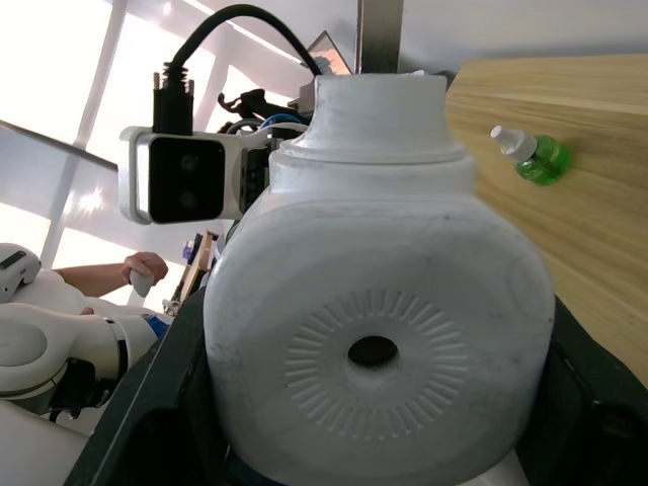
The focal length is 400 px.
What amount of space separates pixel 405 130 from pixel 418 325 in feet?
0.104

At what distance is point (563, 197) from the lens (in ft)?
1.225

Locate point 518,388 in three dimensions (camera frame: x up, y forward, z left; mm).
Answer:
(-24, 65, -32)

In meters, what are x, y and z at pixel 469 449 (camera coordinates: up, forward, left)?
(-0.036, 0.068, -0.025)

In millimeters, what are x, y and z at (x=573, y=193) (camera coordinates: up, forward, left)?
(45, 365, -232)

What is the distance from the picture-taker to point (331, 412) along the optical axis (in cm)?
6.7

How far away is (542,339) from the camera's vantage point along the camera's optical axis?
0.064 metres

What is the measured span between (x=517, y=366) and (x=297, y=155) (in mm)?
51

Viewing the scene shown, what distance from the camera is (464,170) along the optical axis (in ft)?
0.219

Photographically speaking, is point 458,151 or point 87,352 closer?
point 458,151

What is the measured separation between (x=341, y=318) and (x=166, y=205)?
160 millimetres

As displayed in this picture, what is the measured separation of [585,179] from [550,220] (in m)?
0.047

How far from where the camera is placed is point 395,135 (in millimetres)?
65

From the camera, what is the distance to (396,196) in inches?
2.47

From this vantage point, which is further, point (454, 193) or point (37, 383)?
point (37, 383)

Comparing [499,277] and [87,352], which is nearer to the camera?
[499,277]

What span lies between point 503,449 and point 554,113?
435 mm

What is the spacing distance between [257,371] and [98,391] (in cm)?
30.8

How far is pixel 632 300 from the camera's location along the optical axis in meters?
0.294

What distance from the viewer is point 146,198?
193 mm

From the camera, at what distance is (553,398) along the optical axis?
63 millimetres
